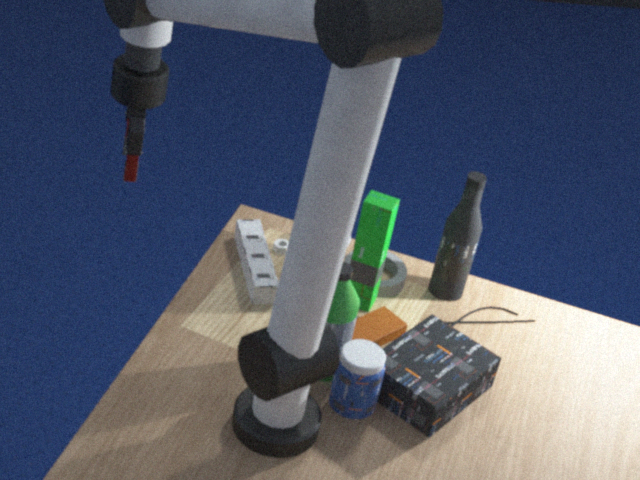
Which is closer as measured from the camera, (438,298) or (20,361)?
(438,298)

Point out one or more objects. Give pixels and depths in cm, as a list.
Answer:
- bottle (458, 243): 183.2 cm
- box (379, 326): 178.0 cm

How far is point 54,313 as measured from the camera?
115.79 inches

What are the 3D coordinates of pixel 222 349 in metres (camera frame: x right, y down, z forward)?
(-0.148, 0.166, 1.712)

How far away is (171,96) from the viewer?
3.978 metres

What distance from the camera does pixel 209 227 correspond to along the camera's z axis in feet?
11.043

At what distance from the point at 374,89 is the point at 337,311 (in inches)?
18.75

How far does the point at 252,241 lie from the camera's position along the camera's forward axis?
188.7cm

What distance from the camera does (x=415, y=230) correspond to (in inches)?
138.89

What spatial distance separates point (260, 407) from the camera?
1.540 metres

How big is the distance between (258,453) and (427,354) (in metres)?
0.307

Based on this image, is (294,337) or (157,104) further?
(157,104)

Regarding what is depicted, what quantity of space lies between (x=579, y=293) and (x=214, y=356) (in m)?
1.936

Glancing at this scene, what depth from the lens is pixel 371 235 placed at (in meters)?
1.762

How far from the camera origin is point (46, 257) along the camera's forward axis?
3.126 m

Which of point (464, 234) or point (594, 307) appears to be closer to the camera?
point (464, 234)

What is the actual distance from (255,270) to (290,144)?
6.722ft

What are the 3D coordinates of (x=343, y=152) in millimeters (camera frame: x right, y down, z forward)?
(26, -98, 1268)
